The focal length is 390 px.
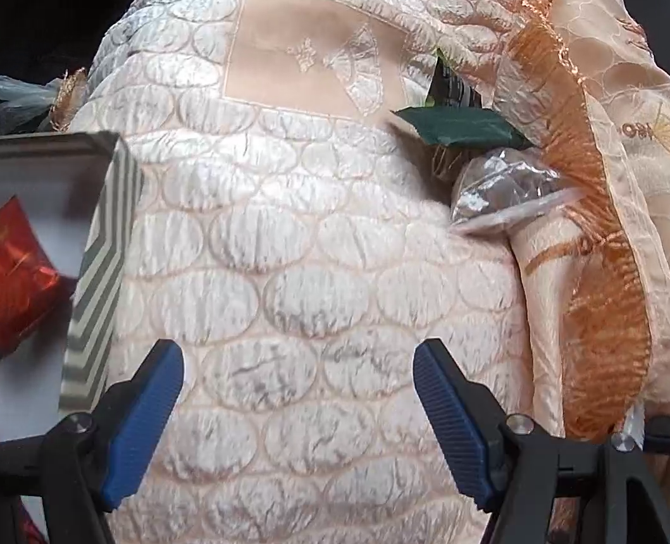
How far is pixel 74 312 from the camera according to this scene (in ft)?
0.343

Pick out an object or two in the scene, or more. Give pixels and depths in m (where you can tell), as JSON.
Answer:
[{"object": "green packet", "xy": [458, 126], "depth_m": 0.222}, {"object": "crumpled plastic bag", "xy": [18, 98], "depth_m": 0.269}, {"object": "clear bag", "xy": [505, 186]}, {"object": "orange fringe", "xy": [600, 313], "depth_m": 0.164}, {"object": "striped box", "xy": [100, 262], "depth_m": 0.122}, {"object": "cloth", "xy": [303, 250], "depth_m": 0.164}]

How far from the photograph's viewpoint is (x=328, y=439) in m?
0.143

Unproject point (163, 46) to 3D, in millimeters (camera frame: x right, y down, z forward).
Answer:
(-98, -130, 182)

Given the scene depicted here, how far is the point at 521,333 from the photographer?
184mm

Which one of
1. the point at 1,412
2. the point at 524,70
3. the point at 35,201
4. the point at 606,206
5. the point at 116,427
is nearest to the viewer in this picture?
the point at 116,427

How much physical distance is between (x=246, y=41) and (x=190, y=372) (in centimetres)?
19.3

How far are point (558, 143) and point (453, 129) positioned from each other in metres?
0.072

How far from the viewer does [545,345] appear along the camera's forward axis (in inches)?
6.40

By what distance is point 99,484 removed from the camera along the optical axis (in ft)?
0.184

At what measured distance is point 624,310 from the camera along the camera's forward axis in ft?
0.490

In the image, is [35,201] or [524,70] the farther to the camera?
[524,70]

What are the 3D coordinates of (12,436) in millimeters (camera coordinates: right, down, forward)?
(-138, 77, 115)

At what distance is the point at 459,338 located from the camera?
6.78 inches

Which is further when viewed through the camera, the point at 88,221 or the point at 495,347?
the point at 495,347

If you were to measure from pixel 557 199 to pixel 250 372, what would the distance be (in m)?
0.187

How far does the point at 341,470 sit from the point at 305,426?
0.94 inches

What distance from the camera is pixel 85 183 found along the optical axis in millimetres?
151
